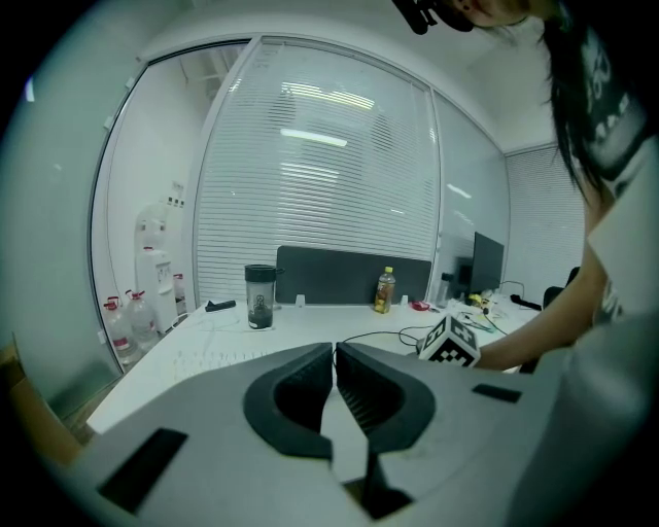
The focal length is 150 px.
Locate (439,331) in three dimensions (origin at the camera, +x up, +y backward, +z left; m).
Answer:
(-0.103, -0.199, -0.163)

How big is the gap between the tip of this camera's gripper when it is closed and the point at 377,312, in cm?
61.6

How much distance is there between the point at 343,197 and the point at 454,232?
2.624 feet

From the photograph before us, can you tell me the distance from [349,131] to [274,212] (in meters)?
0.56

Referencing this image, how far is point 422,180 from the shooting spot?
767 millimetres

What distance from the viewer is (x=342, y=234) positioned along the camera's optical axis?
2.269 feet

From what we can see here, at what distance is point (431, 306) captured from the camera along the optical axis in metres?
0.80

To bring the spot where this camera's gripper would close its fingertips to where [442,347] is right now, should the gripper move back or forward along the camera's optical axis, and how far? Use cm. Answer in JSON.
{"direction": "forward", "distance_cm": 5.9}

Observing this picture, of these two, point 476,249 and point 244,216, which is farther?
point 476,249

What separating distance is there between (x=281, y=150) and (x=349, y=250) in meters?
0.55

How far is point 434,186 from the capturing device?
79.3cm

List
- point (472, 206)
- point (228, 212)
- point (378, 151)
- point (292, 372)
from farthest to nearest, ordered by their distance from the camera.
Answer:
point (472, 206)
point (378, 151)
point (228, 212)
point (292, 372)

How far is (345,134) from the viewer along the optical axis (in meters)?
0.63

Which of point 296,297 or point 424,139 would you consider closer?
point 296,297

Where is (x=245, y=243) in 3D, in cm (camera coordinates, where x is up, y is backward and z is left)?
(8.8, -59.2, 35.9)

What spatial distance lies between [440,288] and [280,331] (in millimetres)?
856

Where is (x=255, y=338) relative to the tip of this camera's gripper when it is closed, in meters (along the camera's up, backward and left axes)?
(-0.157, -0.282, 0.225)

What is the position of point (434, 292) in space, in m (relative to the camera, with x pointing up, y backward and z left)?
(-0.177, -0.860, -0.636)

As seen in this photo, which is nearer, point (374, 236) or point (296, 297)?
point (296, 297)

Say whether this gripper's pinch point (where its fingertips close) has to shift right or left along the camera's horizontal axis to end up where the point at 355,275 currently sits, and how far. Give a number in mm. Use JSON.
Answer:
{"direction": "right", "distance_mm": 98}

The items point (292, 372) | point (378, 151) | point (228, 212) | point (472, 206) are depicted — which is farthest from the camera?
point (472, 206)

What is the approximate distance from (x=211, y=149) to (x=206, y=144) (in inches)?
1.44

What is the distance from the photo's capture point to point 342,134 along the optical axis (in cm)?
62.3

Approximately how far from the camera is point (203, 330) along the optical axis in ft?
1.18

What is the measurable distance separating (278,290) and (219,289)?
0.27m

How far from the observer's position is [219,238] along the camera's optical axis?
560 millimetres

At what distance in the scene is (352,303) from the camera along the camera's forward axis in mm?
707
